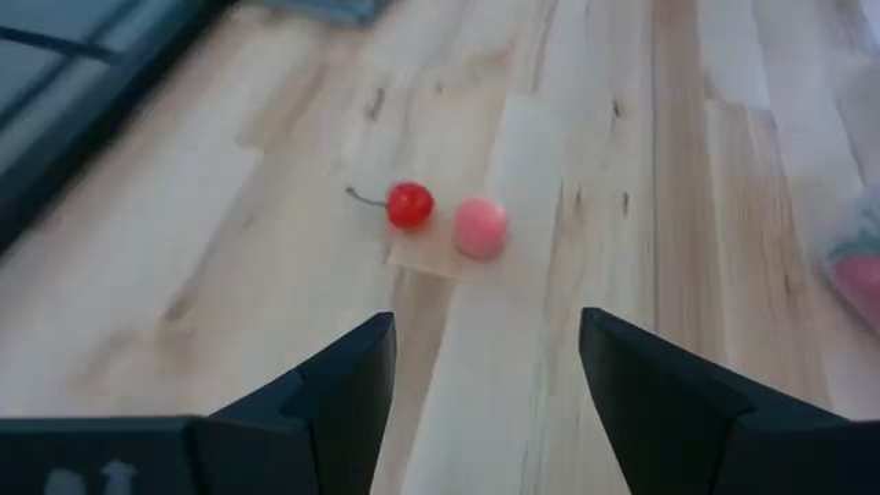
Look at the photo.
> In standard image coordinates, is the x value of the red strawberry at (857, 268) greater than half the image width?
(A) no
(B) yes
B
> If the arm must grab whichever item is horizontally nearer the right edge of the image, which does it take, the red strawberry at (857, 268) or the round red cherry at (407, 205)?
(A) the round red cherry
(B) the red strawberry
B
